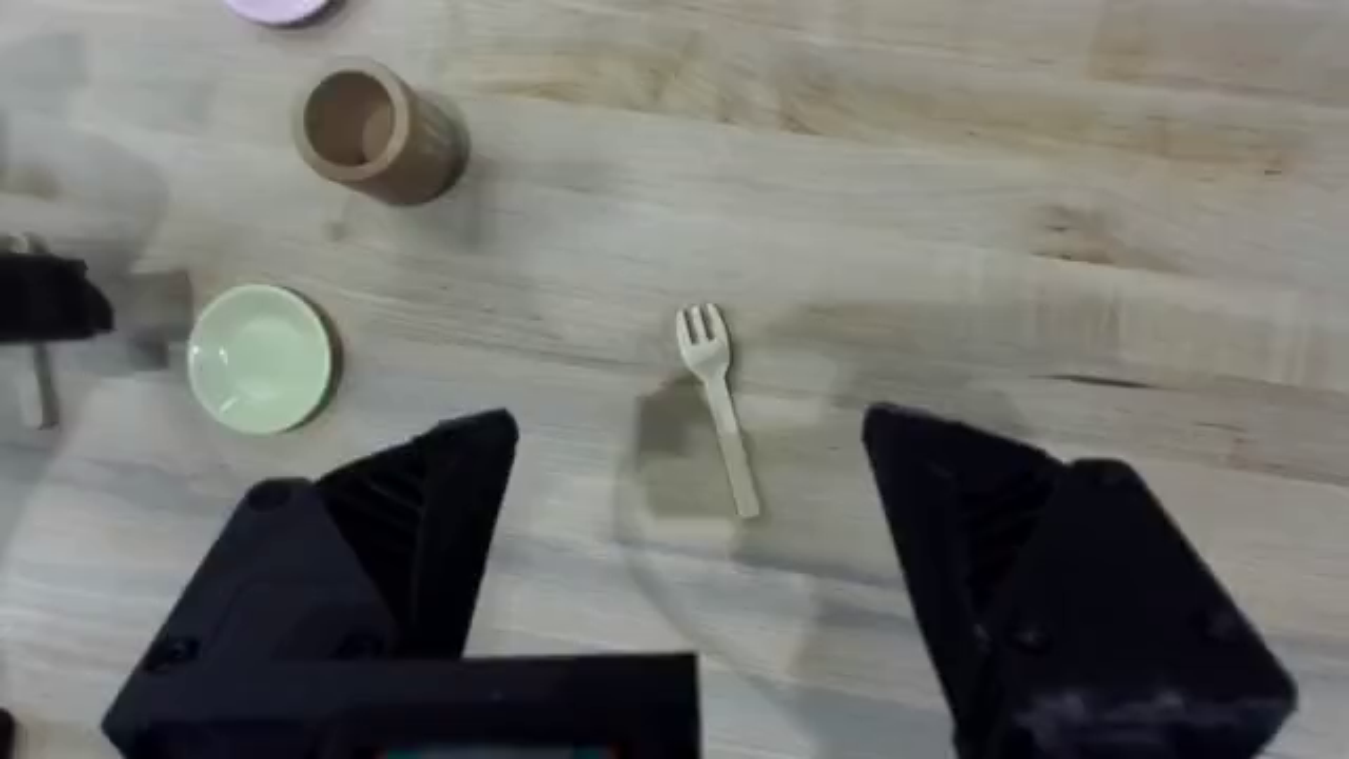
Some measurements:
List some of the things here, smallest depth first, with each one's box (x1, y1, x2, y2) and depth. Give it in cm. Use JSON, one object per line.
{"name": "brown wooden cup", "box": [293, 59, 468, 205], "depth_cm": 38.0}
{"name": "beige plastic fork", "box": [677, 304, 761, 521], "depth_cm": 39.5}
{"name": "light green bowl", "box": [188, 285, 333, 434], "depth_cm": 41.5}

